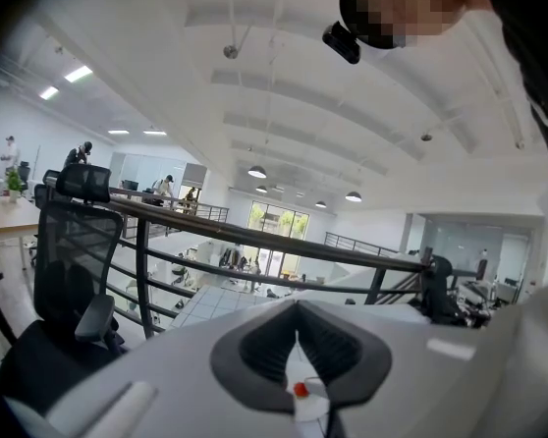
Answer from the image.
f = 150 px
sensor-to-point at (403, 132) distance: 8.0ft
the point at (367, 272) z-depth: 7.8ft
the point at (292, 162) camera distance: 17.5ft
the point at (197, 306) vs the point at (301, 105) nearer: the point at (197, 306)
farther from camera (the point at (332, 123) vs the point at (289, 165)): the point at (289, 165)
